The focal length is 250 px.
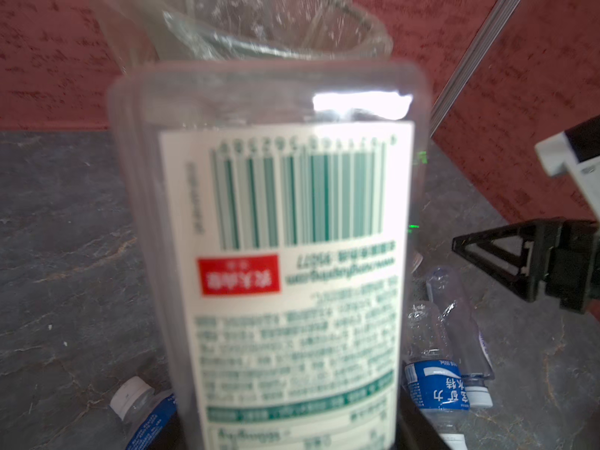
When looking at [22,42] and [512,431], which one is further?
[22,42]

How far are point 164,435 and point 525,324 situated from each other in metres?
0.596

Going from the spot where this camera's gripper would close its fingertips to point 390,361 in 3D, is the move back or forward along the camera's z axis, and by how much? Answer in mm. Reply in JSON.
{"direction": "back", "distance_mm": 40}

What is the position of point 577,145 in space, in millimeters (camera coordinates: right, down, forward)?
(232, -62, 214)

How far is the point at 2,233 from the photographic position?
0.344 meters

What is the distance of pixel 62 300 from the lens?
0.315m

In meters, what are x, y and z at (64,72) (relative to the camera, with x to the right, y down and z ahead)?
(-0.414, -0.252, 0.436)

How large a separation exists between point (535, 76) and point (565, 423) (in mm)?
645

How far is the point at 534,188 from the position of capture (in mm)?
616

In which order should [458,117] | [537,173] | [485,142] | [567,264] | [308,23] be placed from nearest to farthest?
[567,264] → [308,23] → [537,173] → [485,142] → [458,117]

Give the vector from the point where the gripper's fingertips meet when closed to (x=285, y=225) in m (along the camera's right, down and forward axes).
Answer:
(0.000, -0.050, -0.054)

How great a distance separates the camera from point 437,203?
60.2 centimetres

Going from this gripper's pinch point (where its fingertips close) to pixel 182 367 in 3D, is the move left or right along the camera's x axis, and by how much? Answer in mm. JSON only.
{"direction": "left", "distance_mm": 20}

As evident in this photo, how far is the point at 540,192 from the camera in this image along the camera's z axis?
606 mm

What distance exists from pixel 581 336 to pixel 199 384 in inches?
27.35

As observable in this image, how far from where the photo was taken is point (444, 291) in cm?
43.4

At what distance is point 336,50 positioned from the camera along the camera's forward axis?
13.93 inches

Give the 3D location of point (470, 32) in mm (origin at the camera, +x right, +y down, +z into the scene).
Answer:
(434, -459, 646)

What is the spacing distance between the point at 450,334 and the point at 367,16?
0.403m

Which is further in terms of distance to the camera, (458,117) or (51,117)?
(458,117)

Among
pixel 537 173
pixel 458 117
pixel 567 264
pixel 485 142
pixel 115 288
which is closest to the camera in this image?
pixel 567 264

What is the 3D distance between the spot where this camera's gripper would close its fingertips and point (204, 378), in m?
0.057

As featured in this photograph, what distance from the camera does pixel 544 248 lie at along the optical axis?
0.206m

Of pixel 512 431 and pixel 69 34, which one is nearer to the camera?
pixel 512 431

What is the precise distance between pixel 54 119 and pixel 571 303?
31.05 inches

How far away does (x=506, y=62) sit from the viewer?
63.3cm

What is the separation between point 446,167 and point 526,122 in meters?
0.185
